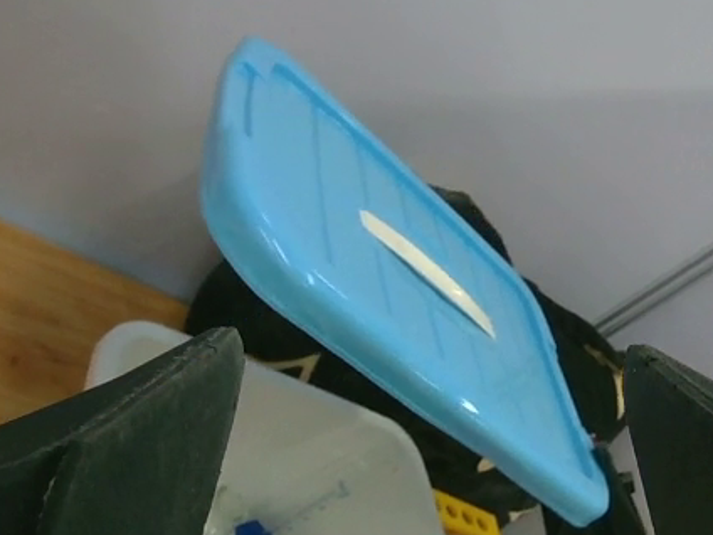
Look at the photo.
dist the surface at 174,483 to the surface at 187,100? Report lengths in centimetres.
56.5 cm

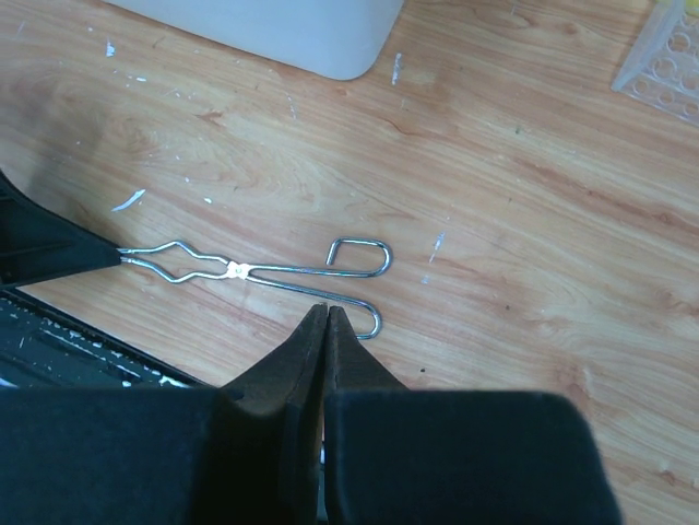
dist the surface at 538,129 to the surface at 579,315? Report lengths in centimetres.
14.4 cm

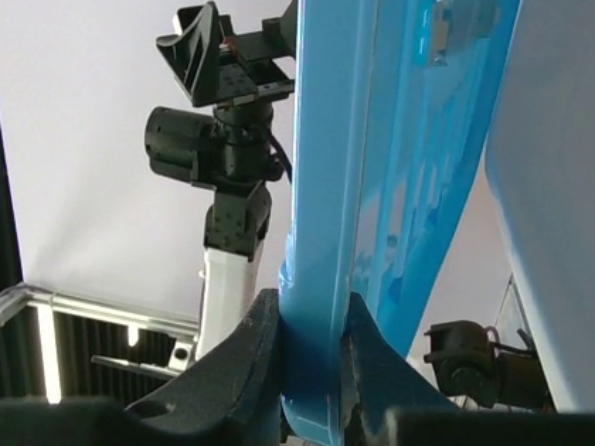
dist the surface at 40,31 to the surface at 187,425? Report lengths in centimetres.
101.4 cm

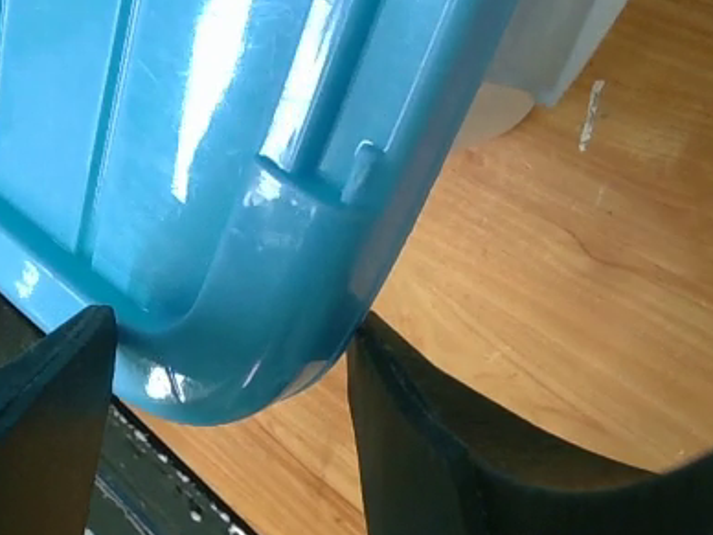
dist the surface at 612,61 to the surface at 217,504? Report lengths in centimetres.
33.5 cm

